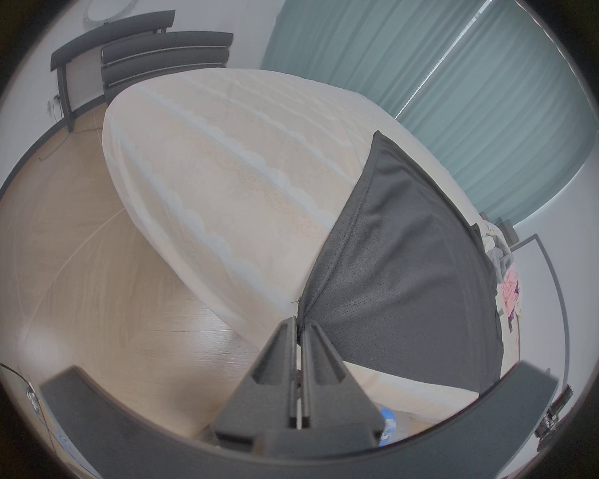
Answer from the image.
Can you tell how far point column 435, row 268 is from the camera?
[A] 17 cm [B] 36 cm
A

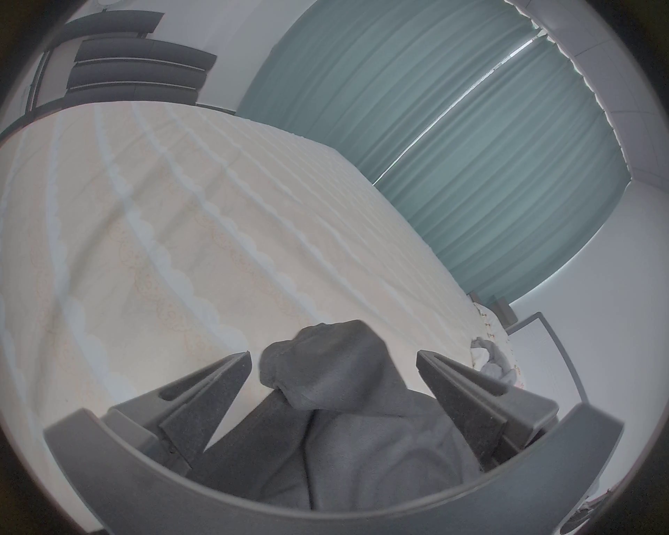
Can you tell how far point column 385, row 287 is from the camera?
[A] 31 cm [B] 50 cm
A

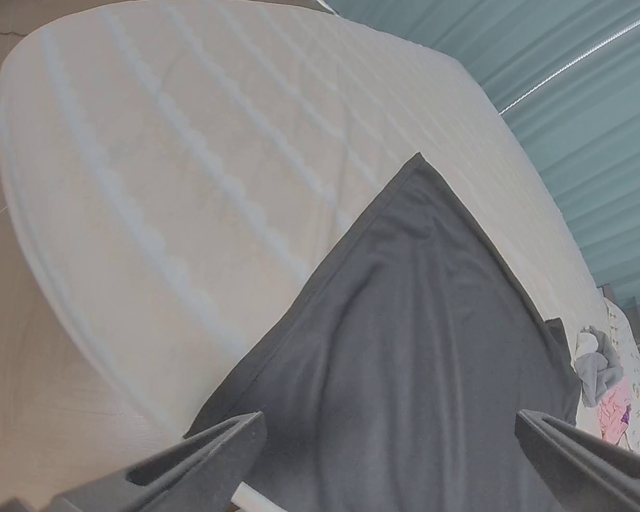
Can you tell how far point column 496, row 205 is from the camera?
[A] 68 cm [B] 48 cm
B

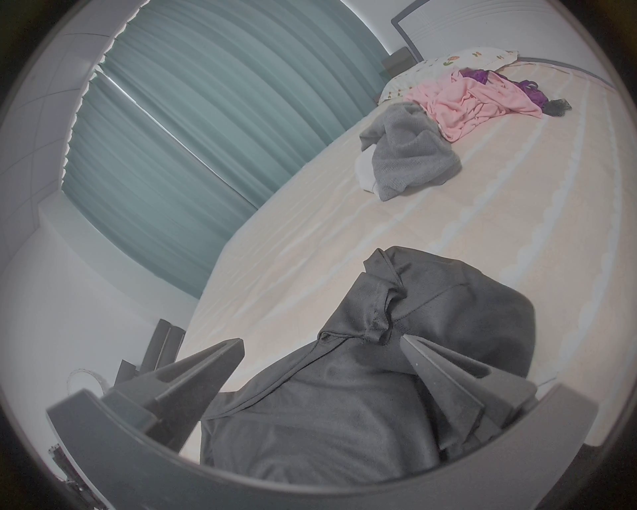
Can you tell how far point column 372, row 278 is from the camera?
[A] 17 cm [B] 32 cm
A

